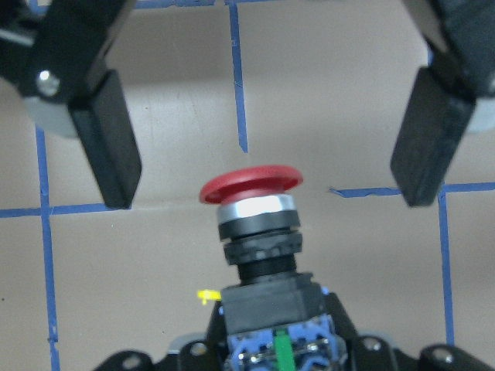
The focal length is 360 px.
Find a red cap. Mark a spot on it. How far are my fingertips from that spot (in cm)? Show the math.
Where the fingertips would meet: pixel (276, 317), depth ≈ 16.0 cm
Red cap: pixel (268, 179), depth ≈ 12.0 cm
Forward = object depth - fingertip depth = 12.0 - 16.0 = -4.0 cm
Right of the fingertips ≈ -0.5 cm
Down from the fingertips ≈ -6.1 cm
Straight-line distance = √(forward² + right² + down²) = √((-4.0)² + (-0.5)² + (-6.1)²) = 7.3 cm
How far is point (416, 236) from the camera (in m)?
0.437
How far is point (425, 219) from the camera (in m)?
0.437
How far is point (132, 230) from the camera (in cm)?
42.8
